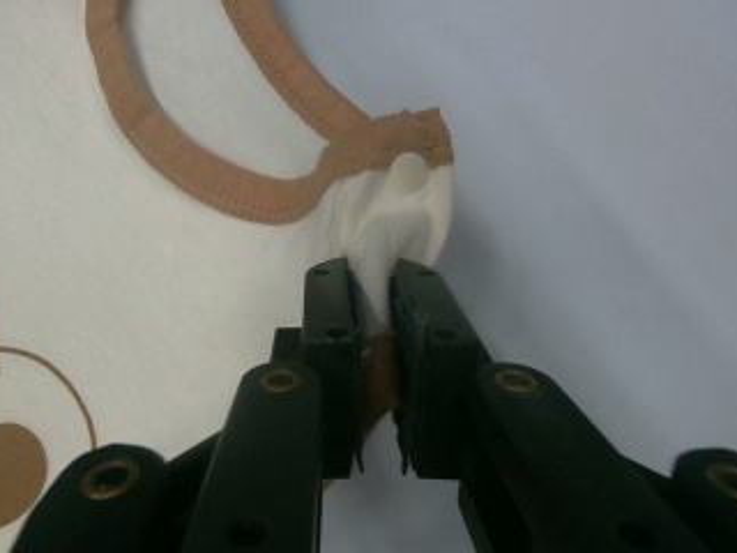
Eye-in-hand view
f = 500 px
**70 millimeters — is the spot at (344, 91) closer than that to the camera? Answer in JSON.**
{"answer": false}

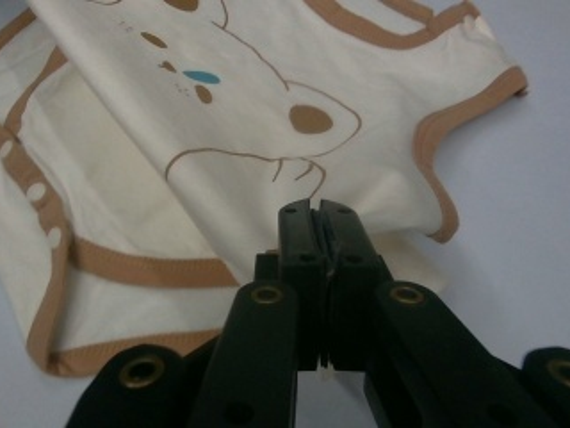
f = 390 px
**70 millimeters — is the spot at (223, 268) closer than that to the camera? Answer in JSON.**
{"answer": false}

